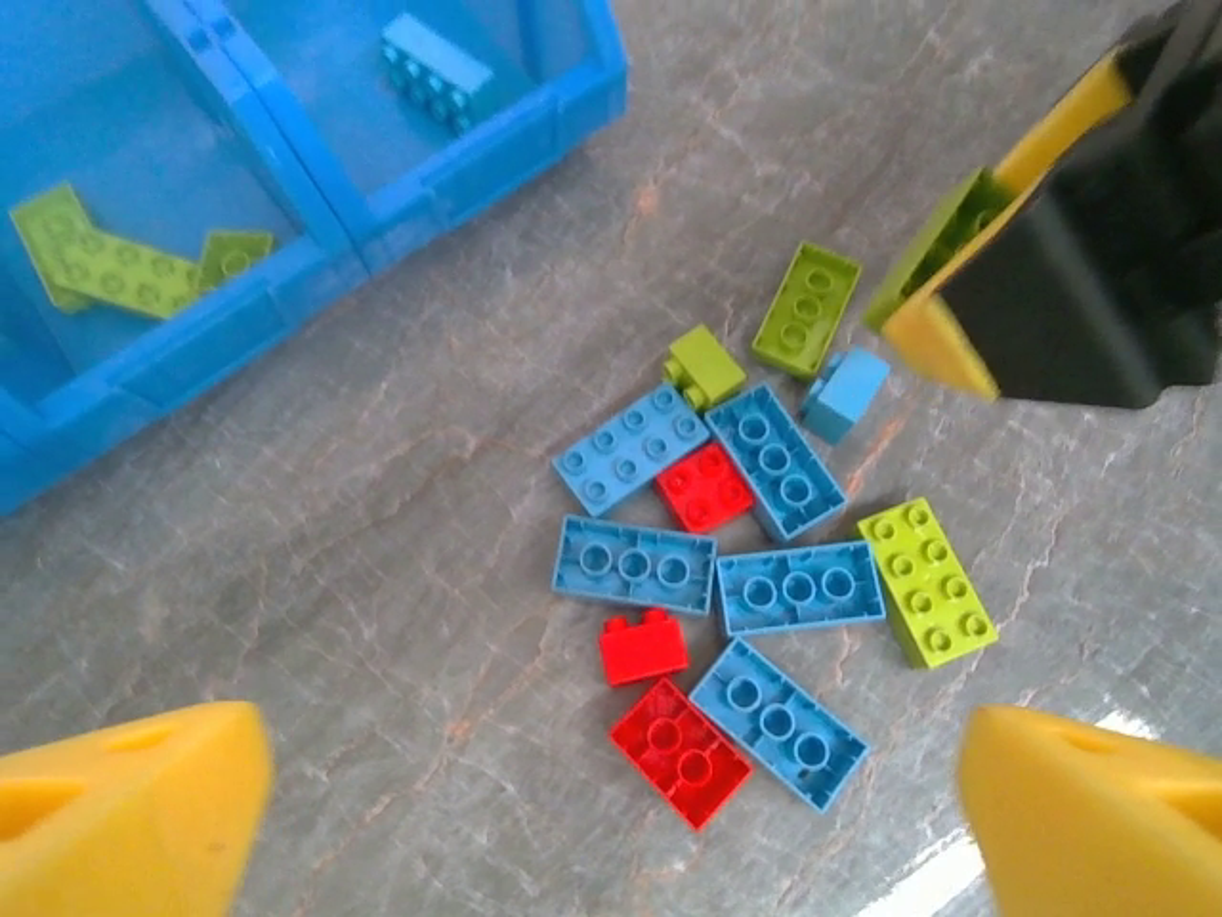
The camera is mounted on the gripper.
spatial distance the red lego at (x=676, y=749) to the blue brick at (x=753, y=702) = 3.5 cm.
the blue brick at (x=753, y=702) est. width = 3.1 cm.
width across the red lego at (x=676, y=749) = 3.2 cm.
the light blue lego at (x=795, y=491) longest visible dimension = 6.4 cm.
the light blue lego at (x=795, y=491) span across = 3.0 cm.
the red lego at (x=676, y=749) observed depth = 28.5 cm.
